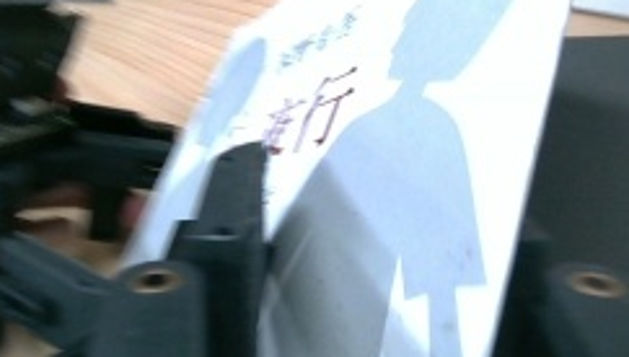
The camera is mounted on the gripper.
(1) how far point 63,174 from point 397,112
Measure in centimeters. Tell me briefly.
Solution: As the crow flies, point 63,174 to point 397,112 is 16.1 cm.
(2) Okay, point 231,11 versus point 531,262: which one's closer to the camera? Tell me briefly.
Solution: From the camera's viewpoint, the closer of point 231,11 and point 531,262 is point 531,262.
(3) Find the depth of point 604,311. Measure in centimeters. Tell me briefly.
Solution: Measured from the camera, point 604,311 is 7.0 cm away.
